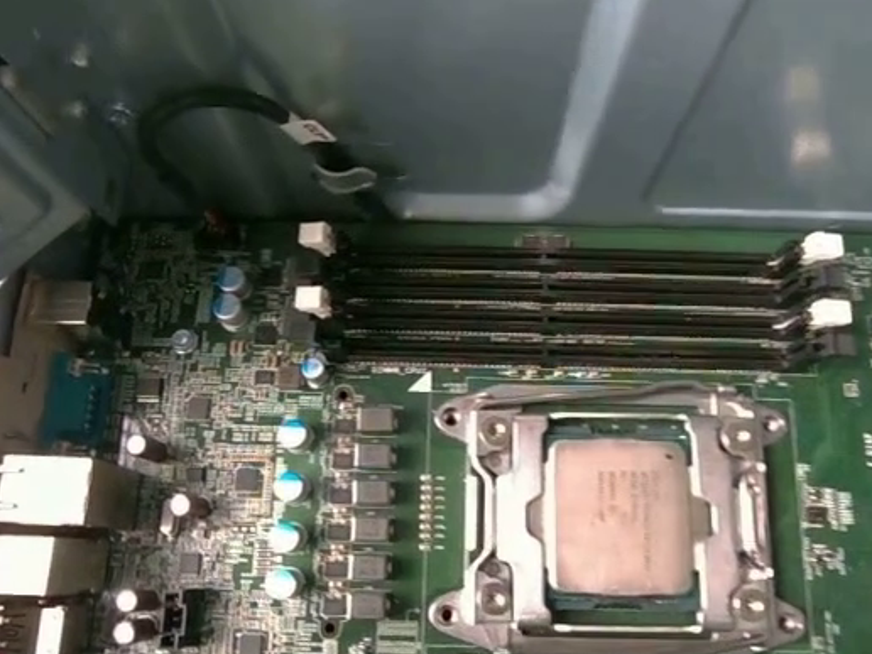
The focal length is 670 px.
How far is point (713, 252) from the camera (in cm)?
20.4
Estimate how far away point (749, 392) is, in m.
0.198
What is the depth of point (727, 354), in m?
0.197
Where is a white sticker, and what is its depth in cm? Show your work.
Position in the image: (305, 130)
Edge pixels: (281, 126), (335, 139)
Span in pixels = √((335 − 281)² + (139 − 126)²) = 56 px
Physical span ≈ 1.4 cm
Depth = focal length × physical span ÷ span in pixels = 670 × 1.4 ÷ 56 = 16.7 cm
